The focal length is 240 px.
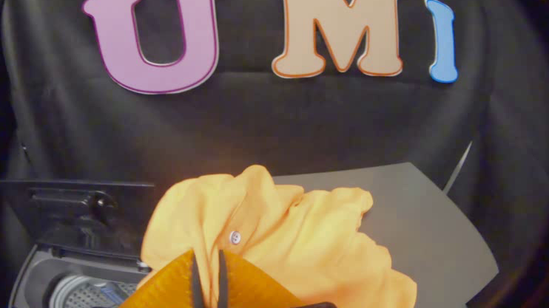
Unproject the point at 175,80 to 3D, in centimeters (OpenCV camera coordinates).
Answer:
(-19.9, -18.0, 45.4)

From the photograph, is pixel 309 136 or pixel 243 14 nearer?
pixel 243 14

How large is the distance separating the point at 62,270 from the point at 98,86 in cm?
51.7

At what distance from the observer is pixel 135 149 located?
516 millimetres

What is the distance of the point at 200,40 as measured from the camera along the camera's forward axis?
16.22 inches

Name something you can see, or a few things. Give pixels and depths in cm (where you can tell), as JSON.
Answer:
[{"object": "open-lidded white washing machine", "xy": [59, 290], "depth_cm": 28.8}, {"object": "crumpled orange buttoned shirt", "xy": [296, 238]}, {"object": "grey desk", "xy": [436, 224]}]

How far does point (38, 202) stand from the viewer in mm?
264

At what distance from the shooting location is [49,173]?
1.422 ft

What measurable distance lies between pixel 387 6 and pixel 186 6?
456 mm

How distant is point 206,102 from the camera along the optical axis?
492 mm

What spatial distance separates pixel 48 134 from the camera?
40.8 cm

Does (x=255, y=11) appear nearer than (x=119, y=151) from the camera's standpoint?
Yes

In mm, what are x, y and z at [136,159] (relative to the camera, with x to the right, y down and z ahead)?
(-338, 18, 530)

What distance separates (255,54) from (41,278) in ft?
2.459

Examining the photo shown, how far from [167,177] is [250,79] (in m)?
0.349

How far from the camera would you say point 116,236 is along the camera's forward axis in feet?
1.143

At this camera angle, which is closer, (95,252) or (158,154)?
(95,252)

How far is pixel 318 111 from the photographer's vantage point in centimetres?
54.8
